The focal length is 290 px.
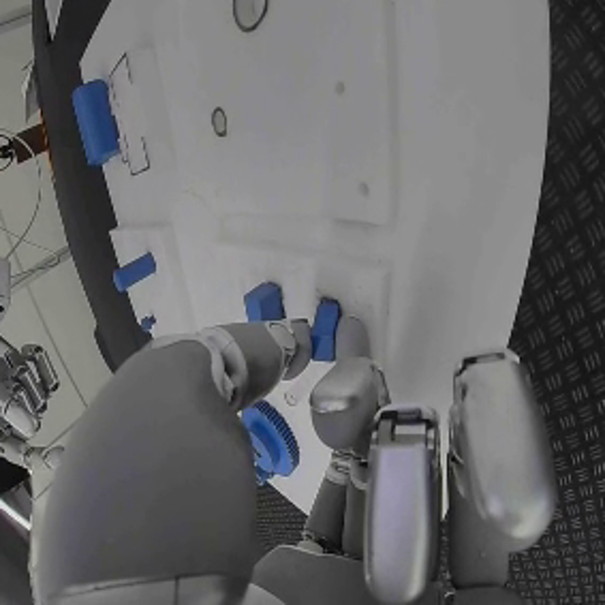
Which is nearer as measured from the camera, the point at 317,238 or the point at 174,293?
the point at 317,238

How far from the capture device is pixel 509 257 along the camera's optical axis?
0.083m

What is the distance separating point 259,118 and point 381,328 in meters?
0.091

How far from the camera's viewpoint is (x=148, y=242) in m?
0.237

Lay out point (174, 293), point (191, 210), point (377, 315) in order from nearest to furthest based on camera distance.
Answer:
point (377, 315)
point (191, 210)
point (174, 293)

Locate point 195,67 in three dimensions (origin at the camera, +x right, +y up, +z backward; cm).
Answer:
(-5.6, 10.6, -13.9)

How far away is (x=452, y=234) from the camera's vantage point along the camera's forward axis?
94 mm

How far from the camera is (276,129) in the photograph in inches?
4.69

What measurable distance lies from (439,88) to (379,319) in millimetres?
73

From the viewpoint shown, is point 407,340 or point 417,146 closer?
point 417,146

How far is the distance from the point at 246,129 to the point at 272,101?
20mm

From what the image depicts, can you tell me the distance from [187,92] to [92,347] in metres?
1.951

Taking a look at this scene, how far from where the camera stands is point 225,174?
15.0cm

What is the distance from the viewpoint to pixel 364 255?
0.396 feet

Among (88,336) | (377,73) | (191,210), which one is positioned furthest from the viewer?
(88,336)

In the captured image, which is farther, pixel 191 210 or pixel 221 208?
pixel 191 210

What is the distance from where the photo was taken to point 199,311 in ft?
0.782

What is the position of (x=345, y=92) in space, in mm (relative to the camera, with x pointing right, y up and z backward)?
(15, 60, -95)

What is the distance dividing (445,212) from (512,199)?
23mm

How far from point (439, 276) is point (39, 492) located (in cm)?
279.5

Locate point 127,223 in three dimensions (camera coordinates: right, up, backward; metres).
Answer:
(-0.192, 0.079, -0.289)

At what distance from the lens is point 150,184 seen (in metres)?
0.224

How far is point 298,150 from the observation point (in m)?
0.117
